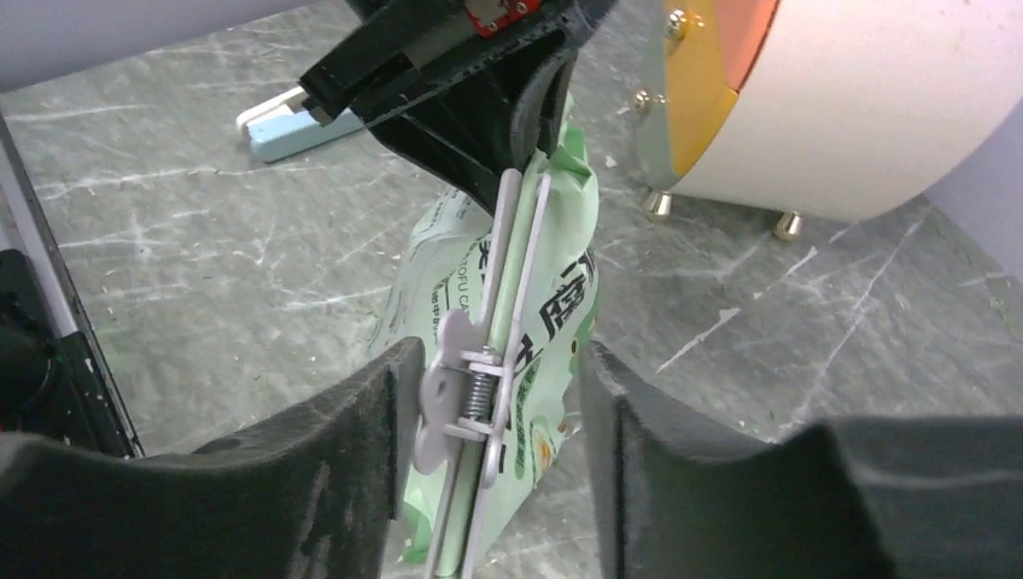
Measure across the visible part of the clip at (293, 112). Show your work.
Real size ≈ 5.0 cm
Opposite edges: (286, 92), (307, 148)
Apparent size = √((307 − 286)² + (148 − 92)²) = 60 px
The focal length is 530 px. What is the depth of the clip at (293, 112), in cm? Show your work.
Depth = focal length × real size / apparent size = 530 × 5.0 / 60 = 44.2 cm
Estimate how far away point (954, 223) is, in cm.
52.6
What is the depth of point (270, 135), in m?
0.43
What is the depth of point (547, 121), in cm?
18.5
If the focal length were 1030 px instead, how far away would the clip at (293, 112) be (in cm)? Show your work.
Depth = focal length × real size / apparent size = 1030 × 5.0 / 60 = 85.8 cm
